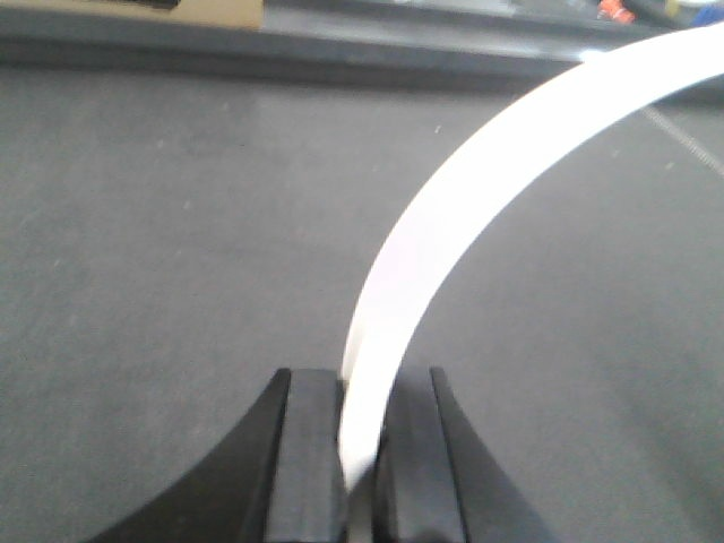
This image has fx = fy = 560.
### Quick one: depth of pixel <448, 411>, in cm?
about 9.9 cm

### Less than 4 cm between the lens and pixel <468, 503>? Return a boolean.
false

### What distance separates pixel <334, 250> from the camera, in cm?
about 61.5 cm

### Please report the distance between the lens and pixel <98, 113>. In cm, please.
about 71.3 cm

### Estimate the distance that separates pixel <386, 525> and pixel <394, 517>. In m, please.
about 0.004 m

